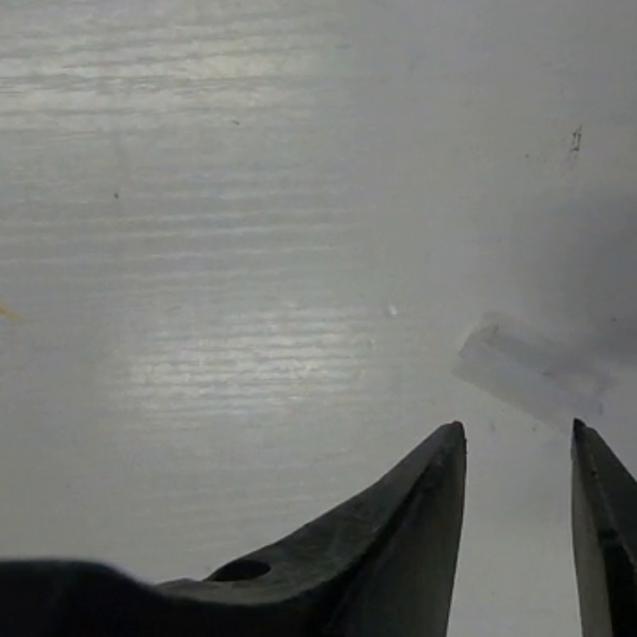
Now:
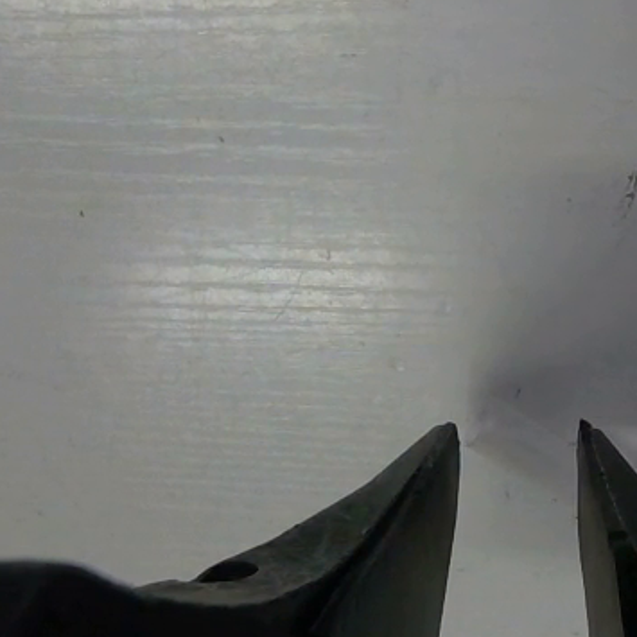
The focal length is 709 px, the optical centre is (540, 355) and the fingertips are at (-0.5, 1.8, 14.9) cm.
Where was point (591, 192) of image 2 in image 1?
[543, 149]
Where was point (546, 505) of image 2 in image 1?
[527, 435]
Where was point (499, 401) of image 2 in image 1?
[480, 336]
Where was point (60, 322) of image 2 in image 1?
[91, 297]
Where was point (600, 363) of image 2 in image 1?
[563, 296]
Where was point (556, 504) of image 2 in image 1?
[535, 433]
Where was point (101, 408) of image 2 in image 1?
[126, 376]
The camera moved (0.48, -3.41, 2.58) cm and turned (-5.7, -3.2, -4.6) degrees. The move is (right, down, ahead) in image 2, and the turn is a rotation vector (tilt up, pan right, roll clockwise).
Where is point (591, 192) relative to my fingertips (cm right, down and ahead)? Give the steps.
Match in image 1: (543, 149)
Lens distortion: small
Without the rotation = (543, 149) rotated by (5.7, 3.2, 4.6) degrees = (603, 72)
Parallax in y = 72 - 192 = -120 px
Pixels from centre = 72 - 355 = -283 px
Depth = (focal length * move down - pixels from centre * move ahead) / parallax = (709 * (-3.41) - (-283) * 2.58) / (-120) = (-2417.69 - (-730.14)) / (-120) = -1687.55 / (-120) = 14.1 cm
Right of the camera = (x - centre x) * depth / focal length = (591 - 540) * 14.1 / 709 = 1.0 cm
Down from the camera = (y - centre y) * depth / focal length = (192 - 355) * 14.1 / 709 = -3.2 cm
From the fingertips = (right, down, depth) - fingertips = (1.0, -3.2, 14.1) - (-0.5, 1.8, 14.9) = (1.5, -5.0, -0.8) cm
If I closed now, would that point be between the fingertips? no
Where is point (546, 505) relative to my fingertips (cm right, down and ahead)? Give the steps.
Match in image 1: (527, 435)
Lens distortion: small
Without the rotation = (527, 435) rotated by (5.7, 3.2, 4.6) degrees = (563, 364)
Parallax in y = 364 - 505 = -141 px
Pixels from centre = 364 - 355 = 9 px
Depth = (focal length * move down - pixels from centre * move ahead) / parallax = (709 * (-3.41) - 9 * 2.58) / (-141) = (-2417.69 - 23.22) / (-141) = -2440.91 / (-141) = 17.3 cm
Right of the camera = (x - centre x) * depth / focal length = (546 - 540) * 17.3 / 709 = 0.1 cm
Down from the camera = (y - centre y) * depth / focal length = (505 - 355) * 17.3 / 709 = 3.7 cm
From the fingertips = (right, down, depth) - fingertips = (0.1, 3.7, 17.3) - (-0.5, 1.8, 14.9) = (0.6, 1.9, 2.4) cm
If I closed now, would that point be between the fingertips? no
